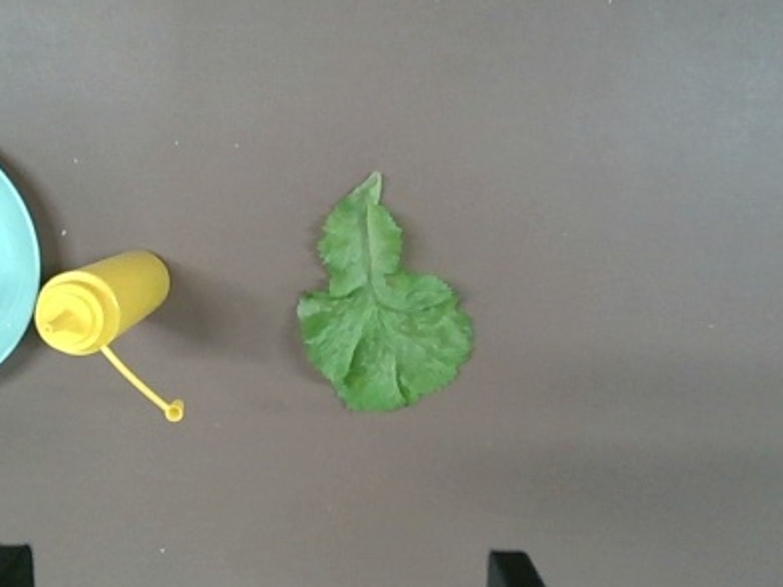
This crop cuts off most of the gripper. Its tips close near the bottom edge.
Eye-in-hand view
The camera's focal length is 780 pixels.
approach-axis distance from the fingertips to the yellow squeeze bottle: 25.9 centimetres.
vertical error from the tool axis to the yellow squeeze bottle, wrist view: Up: 2.1 centimetres.
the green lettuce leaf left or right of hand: Right.
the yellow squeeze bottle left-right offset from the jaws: Left: 11.1 centimetres.
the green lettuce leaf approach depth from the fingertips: 39.7 centimetres.
